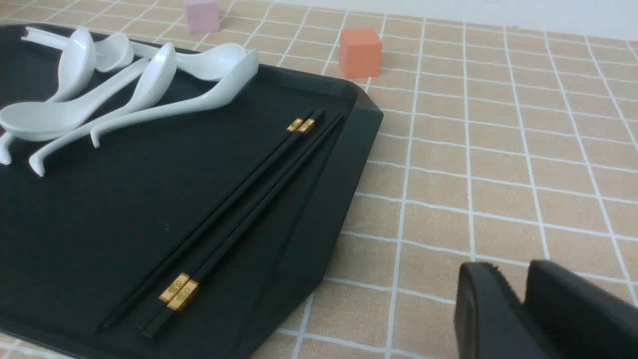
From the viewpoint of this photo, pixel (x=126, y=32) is 48 cm away.
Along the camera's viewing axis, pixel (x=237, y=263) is 27 cm out.
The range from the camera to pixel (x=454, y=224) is 30 cm.
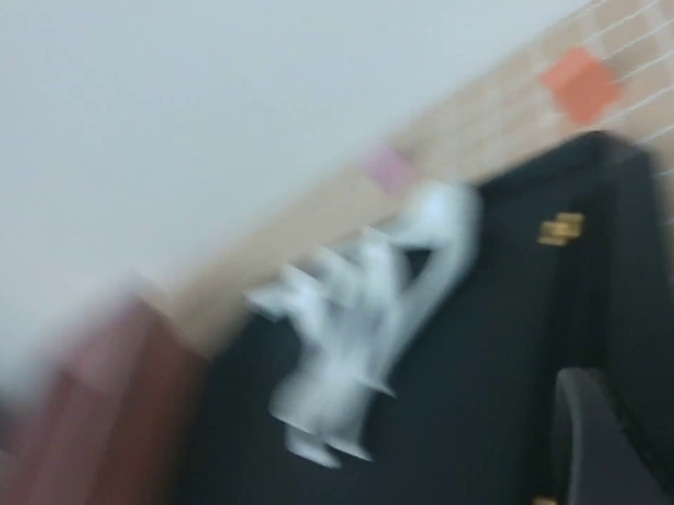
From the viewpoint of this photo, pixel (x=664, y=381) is 26 cm away.
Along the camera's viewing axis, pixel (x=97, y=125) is 71 cm out.
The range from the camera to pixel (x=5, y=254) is 87 cm.
